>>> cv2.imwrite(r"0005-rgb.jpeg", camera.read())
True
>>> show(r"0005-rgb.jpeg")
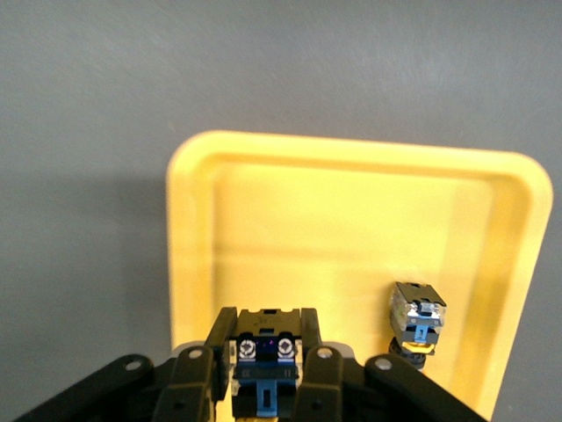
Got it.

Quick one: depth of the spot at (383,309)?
29.0 centimetres
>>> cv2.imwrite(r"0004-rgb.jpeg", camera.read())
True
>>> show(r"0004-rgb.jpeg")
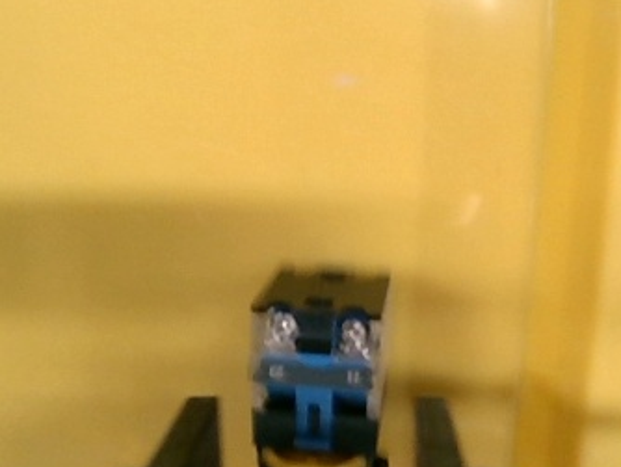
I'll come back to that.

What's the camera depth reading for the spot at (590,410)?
17.0 centimetres
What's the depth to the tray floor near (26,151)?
19.2 centimetres
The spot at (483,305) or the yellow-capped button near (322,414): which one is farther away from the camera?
the spot at (483,305)
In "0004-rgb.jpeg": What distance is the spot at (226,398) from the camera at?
20.7 centimetres
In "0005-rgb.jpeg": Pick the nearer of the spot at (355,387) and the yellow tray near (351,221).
the spot at (355,387)
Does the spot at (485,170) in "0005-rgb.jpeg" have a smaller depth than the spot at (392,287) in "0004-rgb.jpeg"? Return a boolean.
false
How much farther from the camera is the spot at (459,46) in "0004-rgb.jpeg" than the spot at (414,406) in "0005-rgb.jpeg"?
8.9 centimetres
